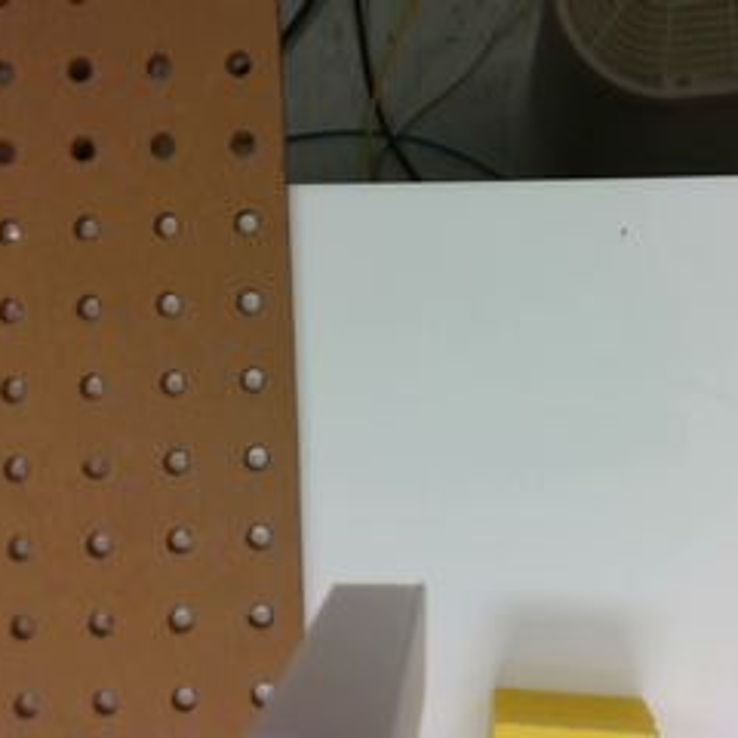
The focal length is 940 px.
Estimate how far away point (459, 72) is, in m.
1.098
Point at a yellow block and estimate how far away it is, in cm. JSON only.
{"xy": [573, 711], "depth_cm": 29.0}
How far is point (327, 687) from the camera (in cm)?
10.5
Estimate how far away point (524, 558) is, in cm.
30.6
